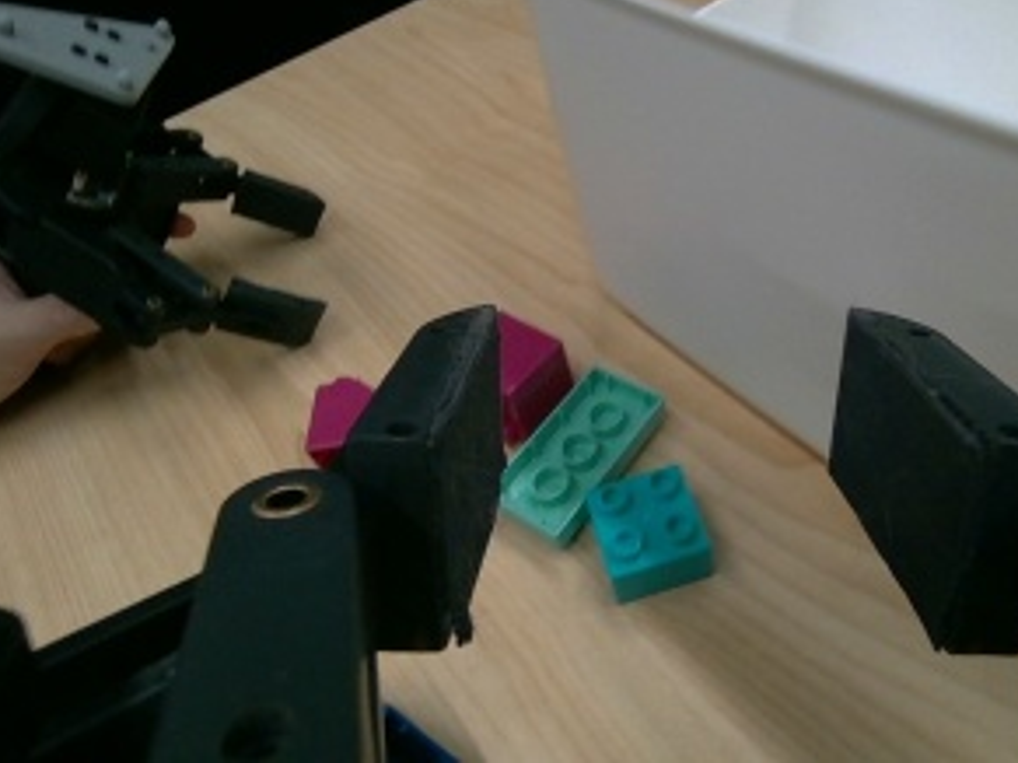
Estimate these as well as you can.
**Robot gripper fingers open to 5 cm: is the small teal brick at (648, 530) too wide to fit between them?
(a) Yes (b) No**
(b) No

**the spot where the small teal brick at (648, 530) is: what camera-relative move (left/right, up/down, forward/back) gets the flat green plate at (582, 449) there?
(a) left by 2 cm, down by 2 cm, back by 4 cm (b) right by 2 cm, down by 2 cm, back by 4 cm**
(b) right by 2 cm, down by 2 cm, back by 4 cm

